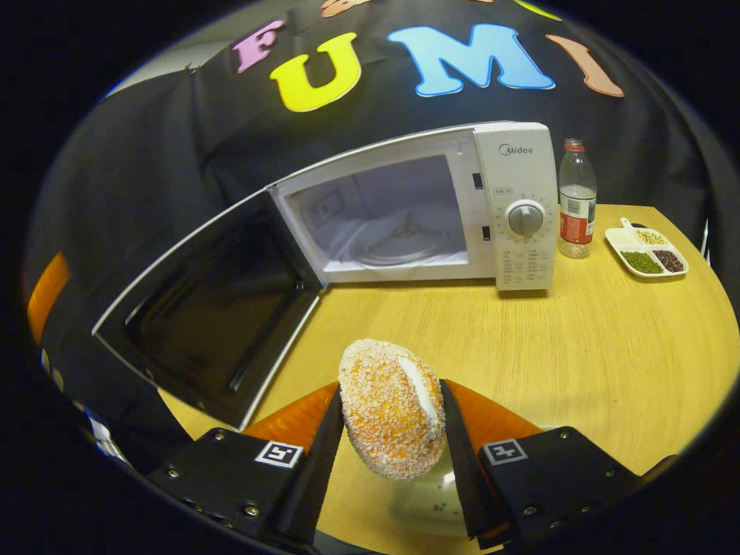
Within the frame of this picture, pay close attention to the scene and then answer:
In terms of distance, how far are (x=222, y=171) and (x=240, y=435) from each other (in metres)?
0.963

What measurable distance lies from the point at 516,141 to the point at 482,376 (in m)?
0.333

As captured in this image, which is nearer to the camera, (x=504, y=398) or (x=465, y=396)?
(x=465, y=396)

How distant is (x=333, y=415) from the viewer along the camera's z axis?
10.5 cm

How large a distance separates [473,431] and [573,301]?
35.7 cm

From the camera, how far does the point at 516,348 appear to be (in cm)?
28.2

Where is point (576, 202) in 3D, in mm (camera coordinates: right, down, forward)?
(370, -161, 318)

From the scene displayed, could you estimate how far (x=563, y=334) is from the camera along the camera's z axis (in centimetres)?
26.2

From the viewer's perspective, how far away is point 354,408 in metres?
0.113

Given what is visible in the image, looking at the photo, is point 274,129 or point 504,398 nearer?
point 504,398

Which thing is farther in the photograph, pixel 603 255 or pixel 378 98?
pixel 378 98

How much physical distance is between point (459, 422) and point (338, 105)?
0.853m

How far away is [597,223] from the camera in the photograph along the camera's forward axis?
421 mm

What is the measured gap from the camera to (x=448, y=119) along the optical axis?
0.579m

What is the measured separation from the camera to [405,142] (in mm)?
277

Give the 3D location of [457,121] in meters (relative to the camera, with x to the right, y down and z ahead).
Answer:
(0.247, -0.535, 0.573)

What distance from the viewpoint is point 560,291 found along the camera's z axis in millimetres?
324
